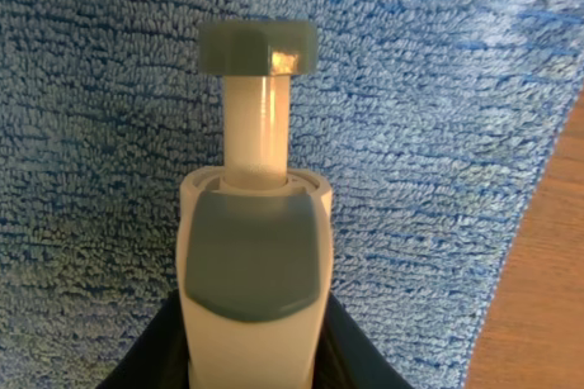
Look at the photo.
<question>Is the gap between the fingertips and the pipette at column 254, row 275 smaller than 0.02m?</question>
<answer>nope</answer>
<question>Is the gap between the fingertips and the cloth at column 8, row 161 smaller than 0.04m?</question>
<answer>nope</answer>
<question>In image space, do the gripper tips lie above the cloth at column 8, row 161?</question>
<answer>nope</answer>
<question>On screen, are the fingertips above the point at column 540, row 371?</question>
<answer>yep</answer>
